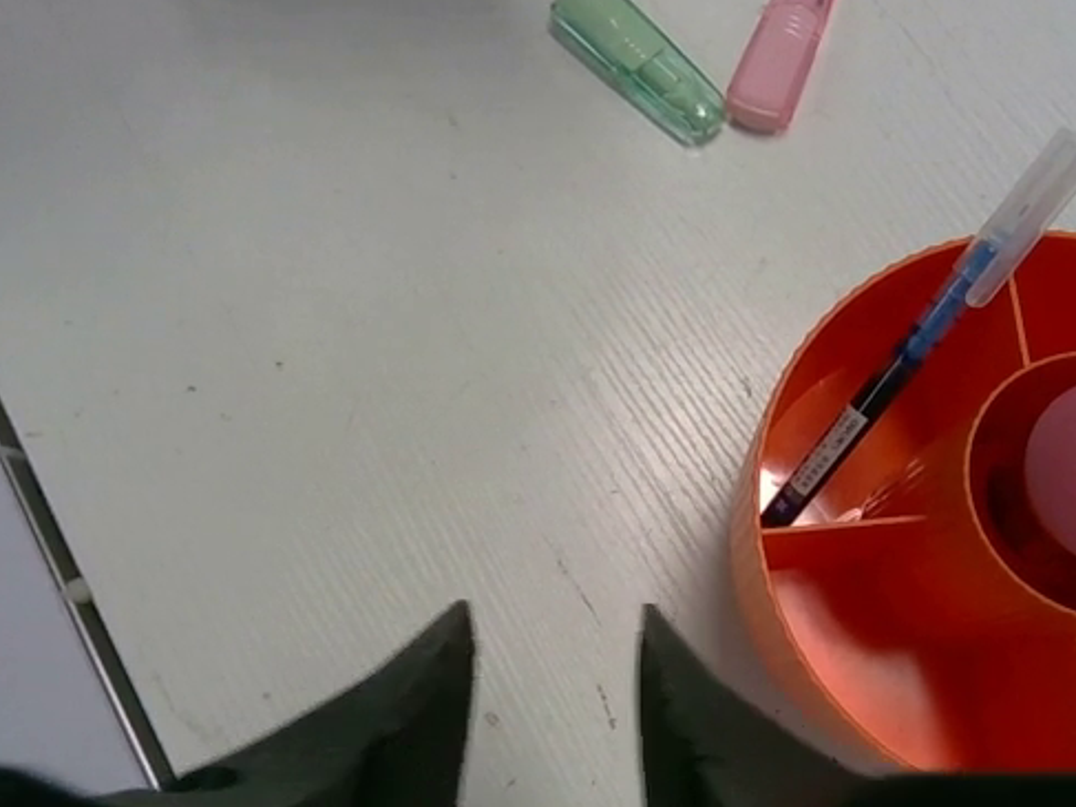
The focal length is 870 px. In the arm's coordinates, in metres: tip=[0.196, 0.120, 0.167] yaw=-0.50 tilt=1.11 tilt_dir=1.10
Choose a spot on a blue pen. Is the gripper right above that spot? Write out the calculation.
Blue pen: pixel (1055, 177)
Spot straight below the gripper: (592, 673)
Gap right in the picture ≈ 0.115 m
Gap up in the picture ≈ 0.112 m
Picture right, in the arm's axes = (cos(yaw), sin(yaw)) = (cos(-0.50), sin(-0.50)) = (0.878, -0.479)
Picture up, in the arm's axes = (-sin(yaw), cos(yaw)) = (0.479, 0.878)
Move = gap right * picture right + gap up * picture up = 0.115 * (0.878, -0.479) + 0.112 * (0.479, 0.878) = (0.155, 0.043) m
New position = tip + move = (0.196, 0.120) + (0.155, 0.043) = (0.351, 0.163) m
Distance to move = sqrt(0.155^2 + 0.043^2) = 0.161 m
Lined up (within 0.02 m)? 0.161 >= 0.02, so no
